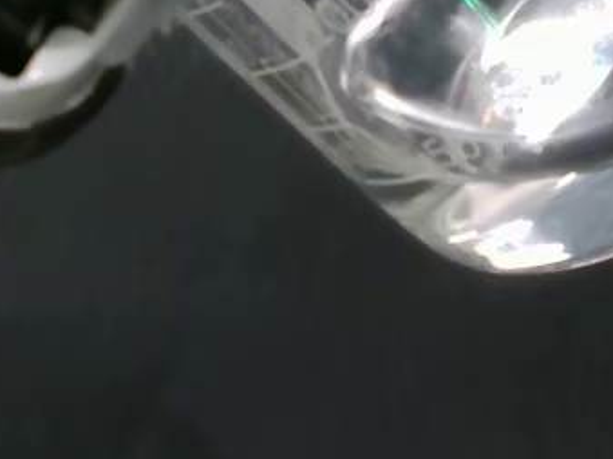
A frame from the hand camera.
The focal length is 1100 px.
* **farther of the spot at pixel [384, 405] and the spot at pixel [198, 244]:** The spot at pixel [198, 244]
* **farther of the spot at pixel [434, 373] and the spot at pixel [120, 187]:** The spot at pixel [120, 187]
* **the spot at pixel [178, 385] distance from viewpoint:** 28.7 cm
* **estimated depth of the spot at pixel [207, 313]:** 29.8 cm
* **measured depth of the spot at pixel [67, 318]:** 31.9 cm
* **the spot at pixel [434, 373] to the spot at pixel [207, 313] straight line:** 6.9 cm
